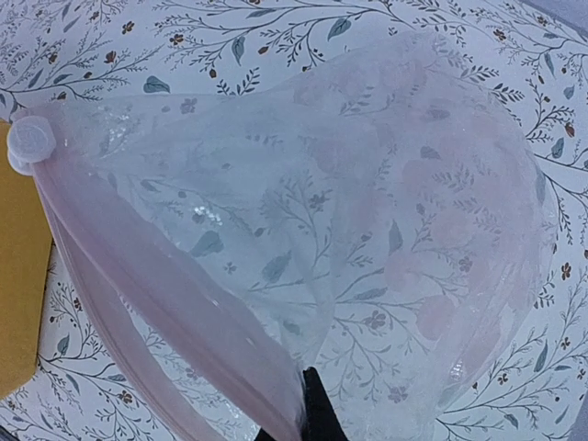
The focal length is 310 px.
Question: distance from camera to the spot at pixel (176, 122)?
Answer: About 255 mm

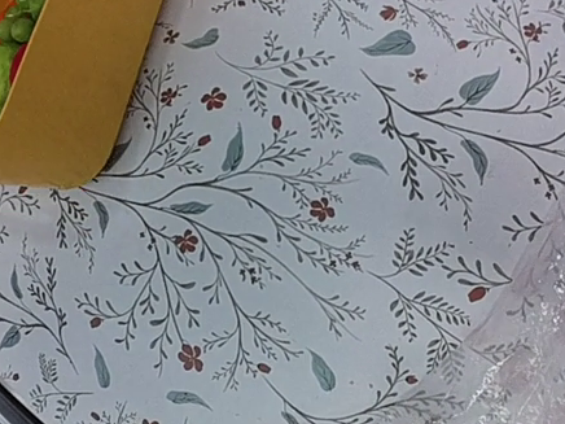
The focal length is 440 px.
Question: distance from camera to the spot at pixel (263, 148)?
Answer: About 272 mm

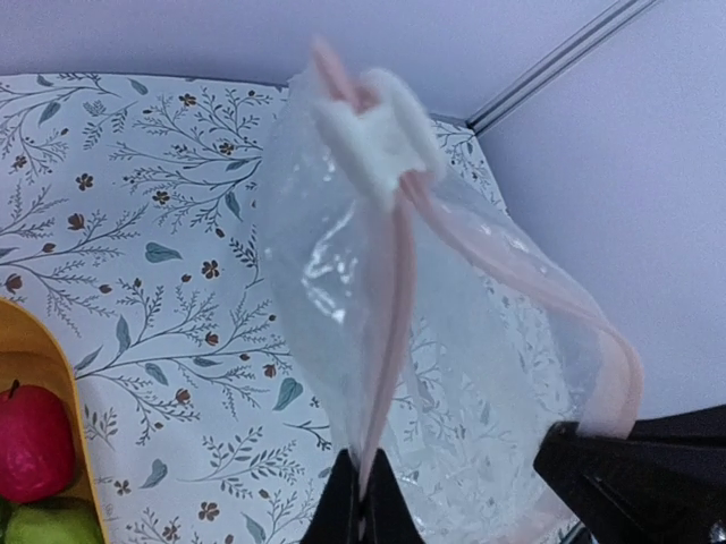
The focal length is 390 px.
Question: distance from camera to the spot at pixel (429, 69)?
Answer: About 513 mm

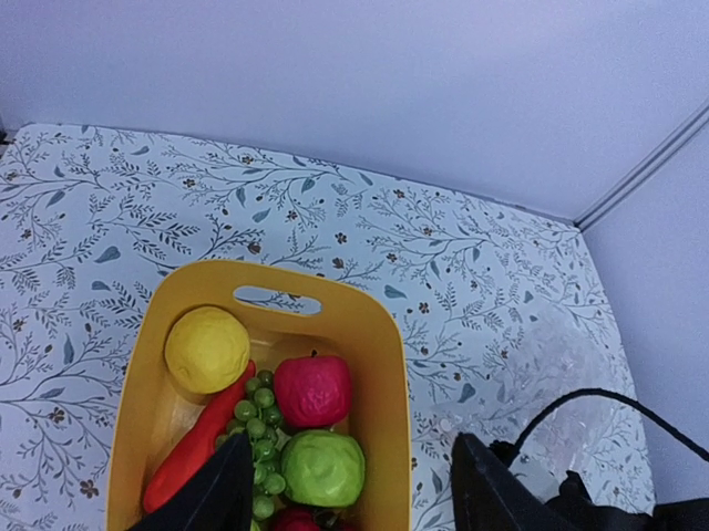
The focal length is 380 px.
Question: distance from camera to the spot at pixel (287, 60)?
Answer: About 418 mm

